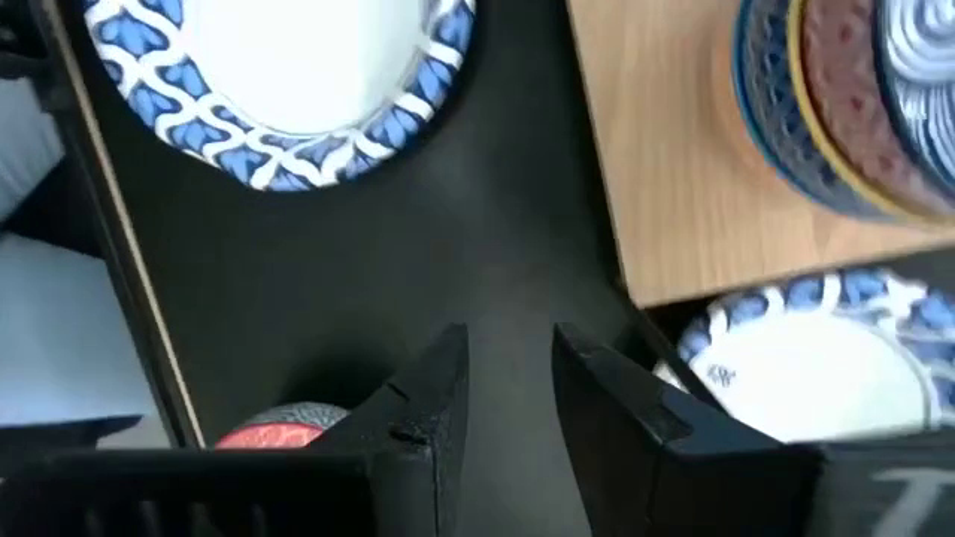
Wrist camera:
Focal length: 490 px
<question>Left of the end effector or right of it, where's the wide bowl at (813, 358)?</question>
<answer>right</answer>
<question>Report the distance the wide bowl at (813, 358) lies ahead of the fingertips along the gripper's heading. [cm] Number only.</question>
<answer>12.9</answer>
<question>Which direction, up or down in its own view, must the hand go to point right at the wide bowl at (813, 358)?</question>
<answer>down</answer>
